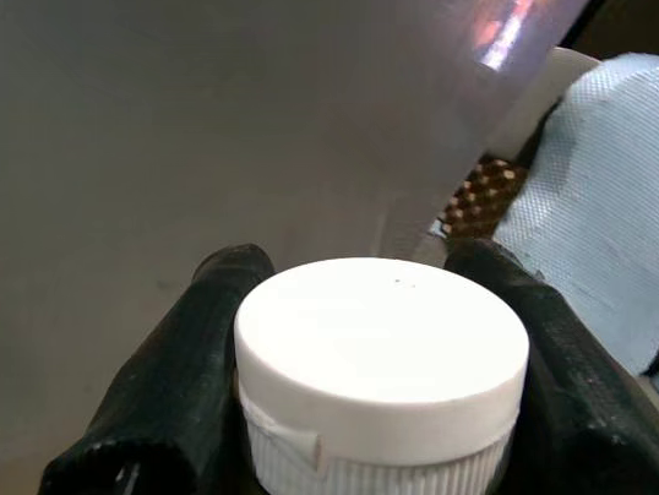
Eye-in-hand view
[request] Of point (384,286) and point (610,248), which has the smaller depth?
[reply] point (384,286)
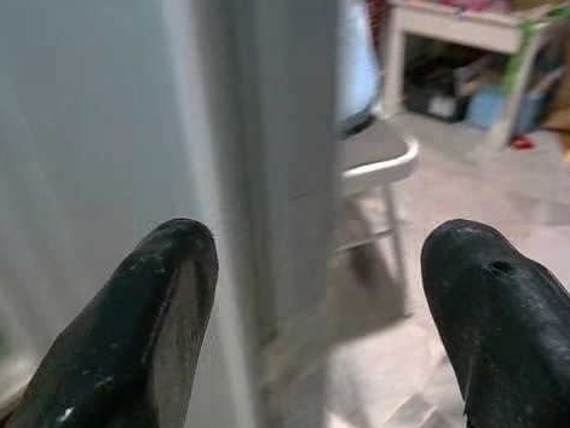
[request] Of point (408,324) and point (438,237), which has the smaller depth?
[reply] point (438,237)
